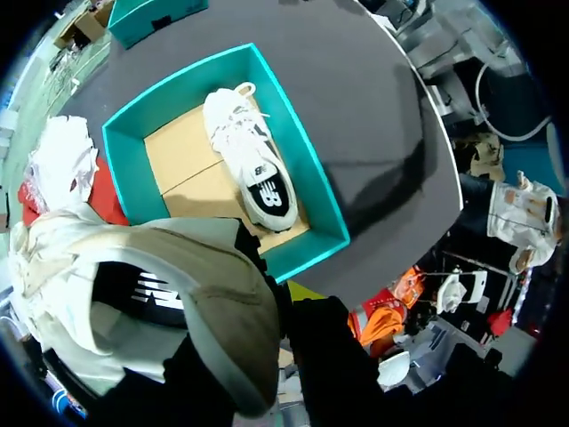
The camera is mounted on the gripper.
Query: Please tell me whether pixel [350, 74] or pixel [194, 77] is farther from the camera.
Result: Pixel [350, 74].
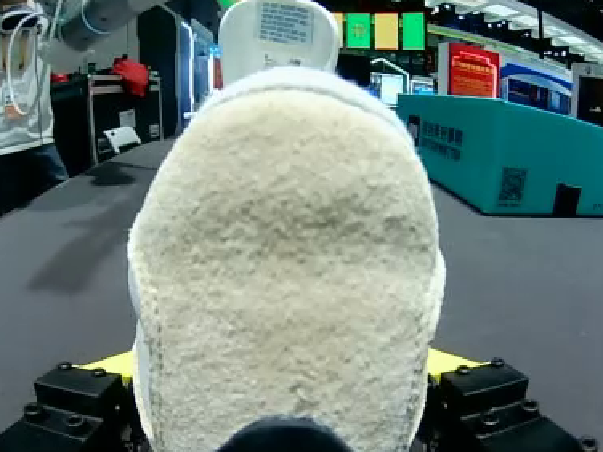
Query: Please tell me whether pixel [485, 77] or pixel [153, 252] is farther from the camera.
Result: Pixel [485, 77].
